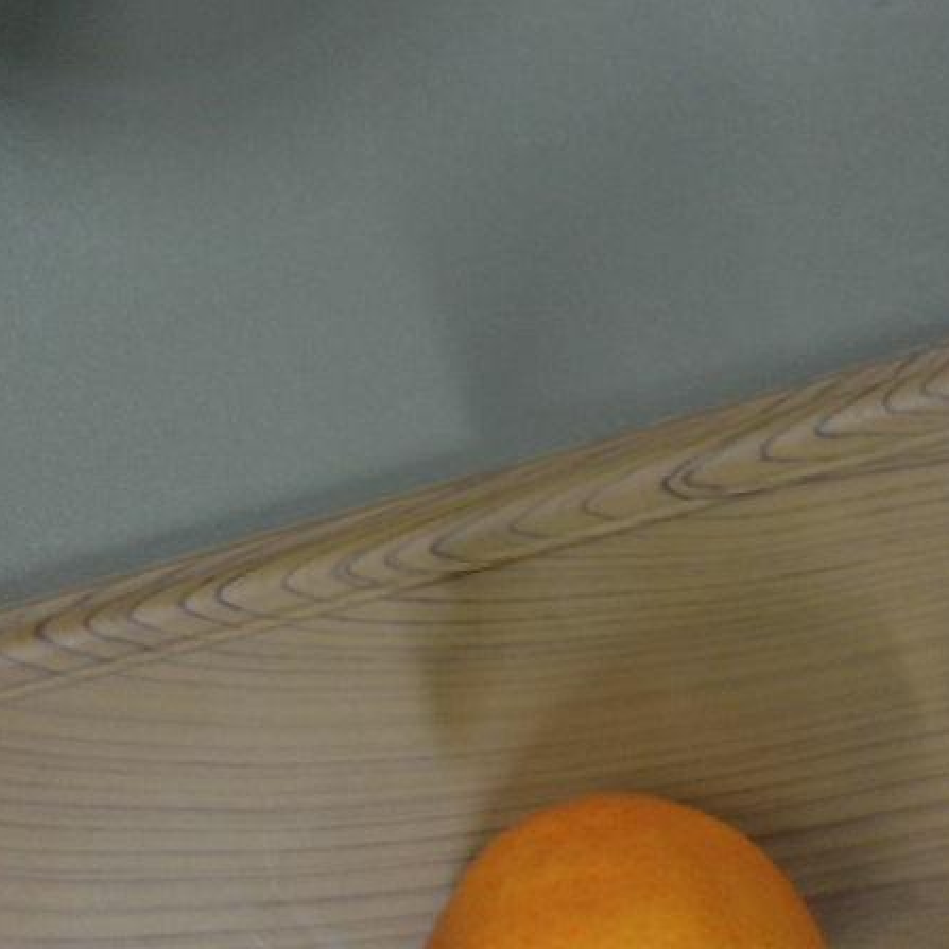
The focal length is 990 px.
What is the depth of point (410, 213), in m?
0.180
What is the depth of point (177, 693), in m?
0.178
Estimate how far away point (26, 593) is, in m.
0.189
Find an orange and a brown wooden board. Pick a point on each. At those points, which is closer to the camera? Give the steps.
Orange: at (604, 869), depth ≈ 14.6 cm
Brown wooden board: at (882, 614), depth ≈ 17.3 cm
Depths: 14.6 < 17.3
Answer: orange
